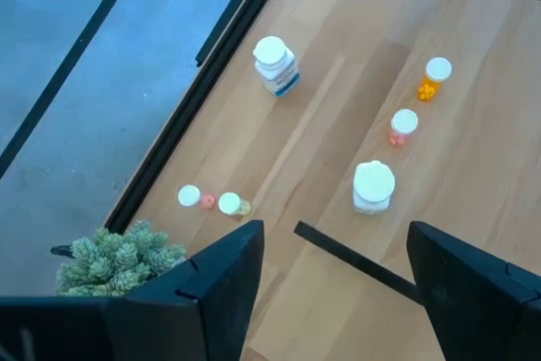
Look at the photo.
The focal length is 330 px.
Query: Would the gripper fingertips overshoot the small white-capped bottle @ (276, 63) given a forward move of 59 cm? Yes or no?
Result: Yes
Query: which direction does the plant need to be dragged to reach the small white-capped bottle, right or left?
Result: Right
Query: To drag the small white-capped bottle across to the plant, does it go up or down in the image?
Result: Down
